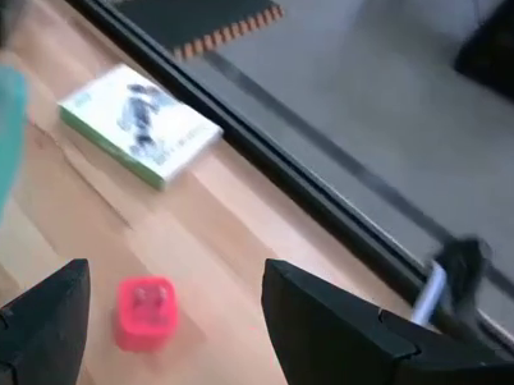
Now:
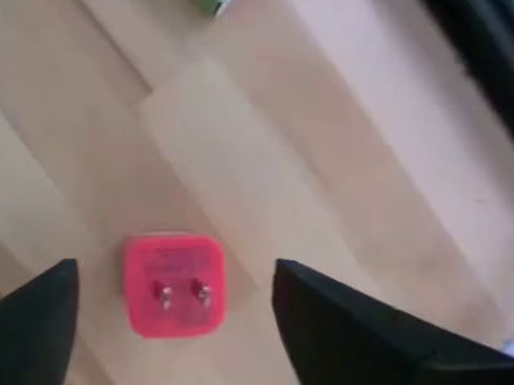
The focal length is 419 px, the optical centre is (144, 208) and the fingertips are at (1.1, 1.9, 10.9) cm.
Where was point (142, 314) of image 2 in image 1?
[126, 318]
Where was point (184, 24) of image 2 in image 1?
[147, 194]
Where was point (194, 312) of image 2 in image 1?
[159, 316]
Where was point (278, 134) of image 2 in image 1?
[207, 248]
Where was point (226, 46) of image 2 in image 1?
[172, 204]
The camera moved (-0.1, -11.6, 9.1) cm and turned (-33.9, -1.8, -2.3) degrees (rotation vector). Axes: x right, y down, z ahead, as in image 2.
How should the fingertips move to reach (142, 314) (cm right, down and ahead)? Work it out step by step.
Same point in image 1: (126, 318)
Lens distortion: small
Without the rotation = (126, 318) rotated by (33.9, 1.8, 2.3) degrees = (140, 62)
Parallax in y = 62 - 314 = -252 px
Pixels from centre = 62 - 208 = -146 px
Depth = (focal length * move down - pixels from centre * move ahead) / parallax = (419 * (-11.6) - (-146) * 9.1) / (-252) = (-4860.4 - (-1328.6)) / (-252) = -3531.8 / (-252) = 14.0 cm
Right of the camera = (x - centre x) * depth / focal length = (142 - 144) * 14.0 / 419 = -0.1 cm
Down from the camera = (y - centre y) * depth / focal length = (314 - 208) * 14.0 / 419 = 3.5 cm
From the fingertips = (right, down, depth) - fingertips = (-0.1, 3.5, 14.0) - (1.1, 1.9, 10.9) = (-1.2, 1.6, 3.1) cm
Between the fingers? no
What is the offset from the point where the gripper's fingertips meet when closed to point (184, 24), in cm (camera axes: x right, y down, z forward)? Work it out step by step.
Same point in image 1: (147, 194)
Lens distortion: small
Without the rotation = (147, 194) rotated by (33.9, 1.8, 2.3) degrees = (169, -94)
Parallax in y = -94 - 24 = -118 px
Pixels from centre = -94 - 208 = -302 px
Depth = (focal length * move down - pixels from centre * move ahead) / parallax = (419 * (-11.6) - (-302) * 9.1) / (-118) = (-4860.4 - (-2748.2)) / (-118) = -2112.2 / (-118) = 17.9 cm
Right of the camera = (x - centre x) * depth / focal length = (184 - 144) * 17.9 / 419 = 1.7 cm
Down from the camera = (y - centre y) * depth / focal length = (24 - 208) * 17.9 / 419 = -7.9 cm
From the fingertips = (right, down, depth) - fingertips = (1.7, -7.9, 17.9) - (1.1, 1.9, 10.9) = (0.6, -9.8, 7.0) cm
Between the fingers? no
